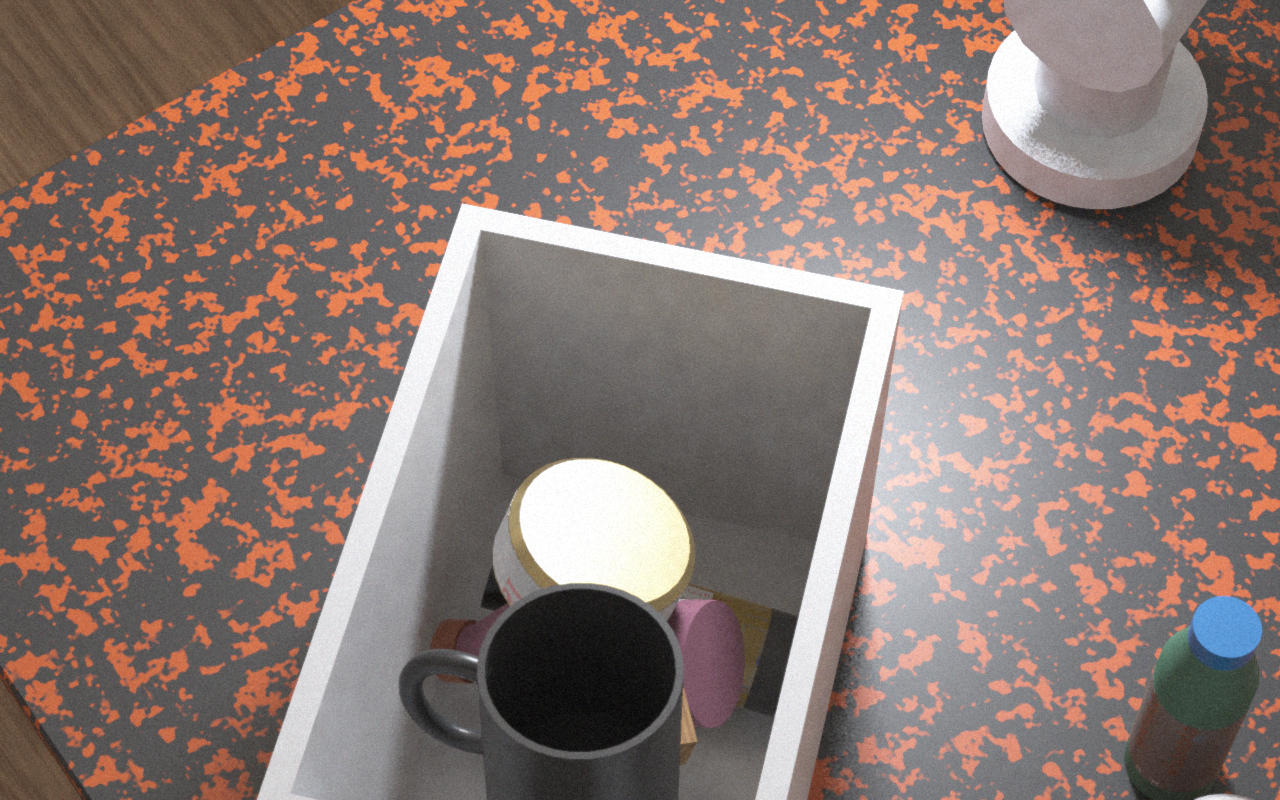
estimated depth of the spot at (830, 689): 1.26 meters
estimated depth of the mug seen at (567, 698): 1.11 meters
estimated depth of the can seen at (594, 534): 1.13 meters
